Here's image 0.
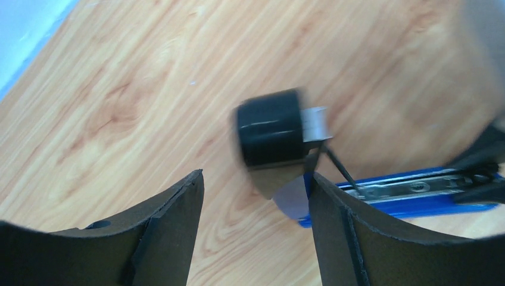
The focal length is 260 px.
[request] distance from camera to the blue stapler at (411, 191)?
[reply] 0.183 metres.
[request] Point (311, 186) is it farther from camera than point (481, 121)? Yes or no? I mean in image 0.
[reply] No.
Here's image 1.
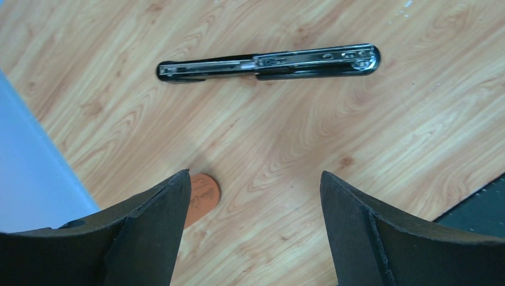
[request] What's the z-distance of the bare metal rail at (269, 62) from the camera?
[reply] 0.313 metres.
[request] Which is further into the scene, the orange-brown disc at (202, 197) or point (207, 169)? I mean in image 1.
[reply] Point (207, 169).
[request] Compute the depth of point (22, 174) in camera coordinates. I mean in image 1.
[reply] 0.412 metres.
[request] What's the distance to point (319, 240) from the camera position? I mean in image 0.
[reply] 0.118 metres.
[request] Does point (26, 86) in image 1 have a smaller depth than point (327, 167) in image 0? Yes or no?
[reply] No.
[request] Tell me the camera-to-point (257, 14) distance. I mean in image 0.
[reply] 0.265 metres.
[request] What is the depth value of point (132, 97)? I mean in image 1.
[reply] 0.395 metres.
